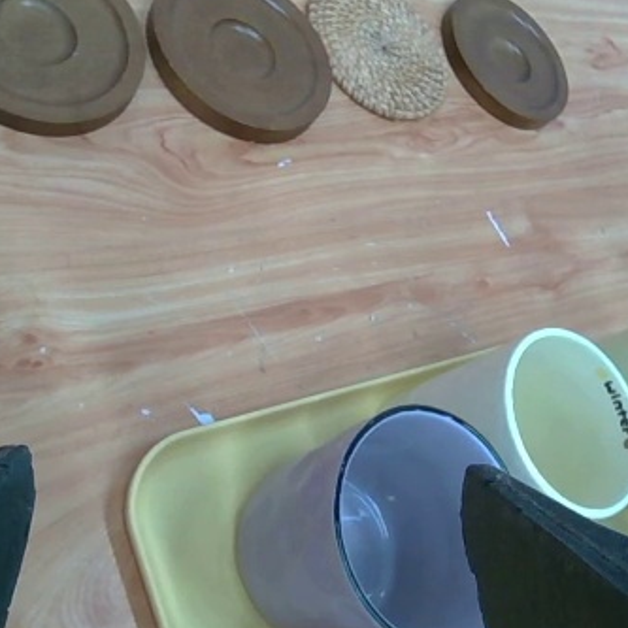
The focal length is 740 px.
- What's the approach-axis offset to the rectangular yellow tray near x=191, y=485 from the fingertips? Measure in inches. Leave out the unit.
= 3.4
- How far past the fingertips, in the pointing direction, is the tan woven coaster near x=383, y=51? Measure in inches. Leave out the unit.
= 14.9
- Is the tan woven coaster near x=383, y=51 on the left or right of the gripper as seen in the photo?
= right
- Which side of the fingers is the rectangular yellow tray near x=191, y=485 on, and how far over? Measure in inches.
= left 1.0
